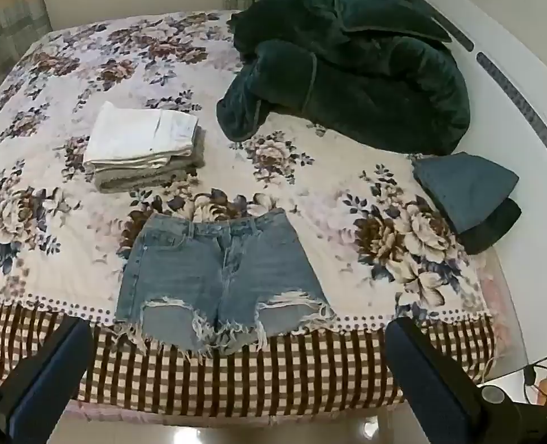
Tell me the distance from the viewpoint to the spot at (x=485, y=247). Around 86.4 centimetres
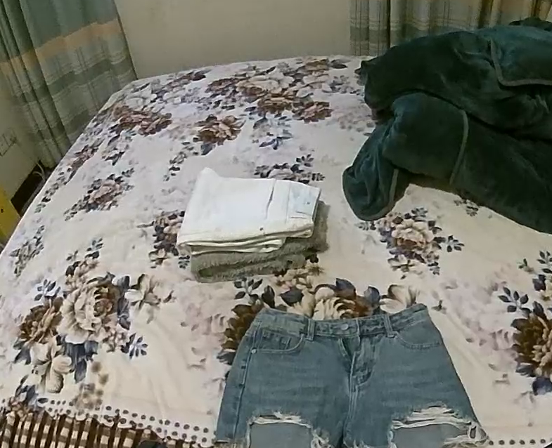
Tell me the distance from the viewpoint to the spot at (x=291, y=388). Around 72.4 centimetres
